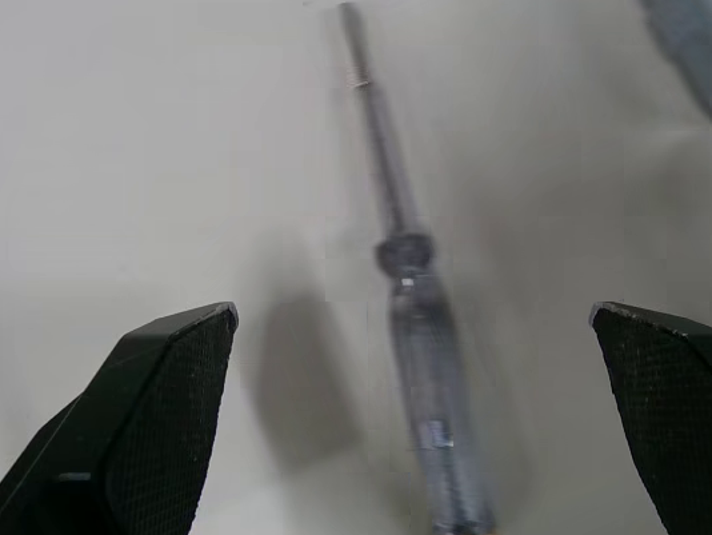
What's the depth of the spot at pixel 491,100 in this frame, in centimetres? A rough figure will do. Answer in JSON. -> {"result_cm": 13}
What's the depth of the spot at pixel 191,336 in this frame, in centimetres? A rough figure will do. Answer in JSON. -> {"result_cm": 8}
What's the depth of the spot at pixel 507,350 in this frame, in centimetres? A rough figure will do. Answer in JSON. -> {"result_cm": 12}
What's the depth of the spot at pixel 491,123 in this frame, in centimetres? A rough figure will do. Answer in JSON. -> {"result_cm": 13}
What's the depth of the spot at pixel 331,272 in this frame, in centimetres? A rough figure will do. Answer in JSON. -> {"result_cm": 12}
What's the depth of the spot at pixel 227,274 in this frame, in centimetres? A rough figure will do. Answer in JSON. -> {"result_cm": 12}
